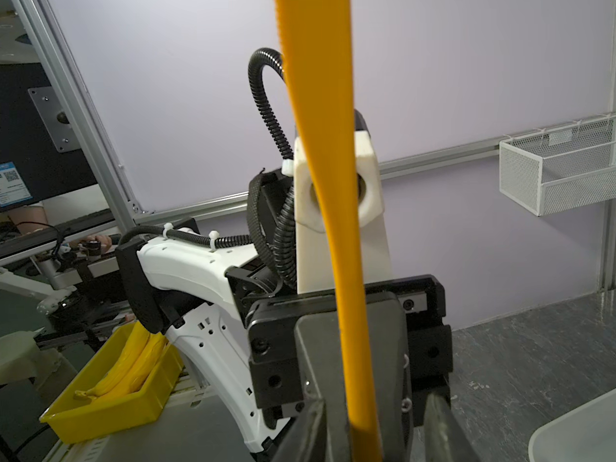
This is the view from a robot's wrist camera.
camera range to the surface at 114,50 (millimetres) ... 634
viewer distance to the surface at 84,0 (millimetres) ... 614
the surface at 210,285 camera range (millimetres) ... 365
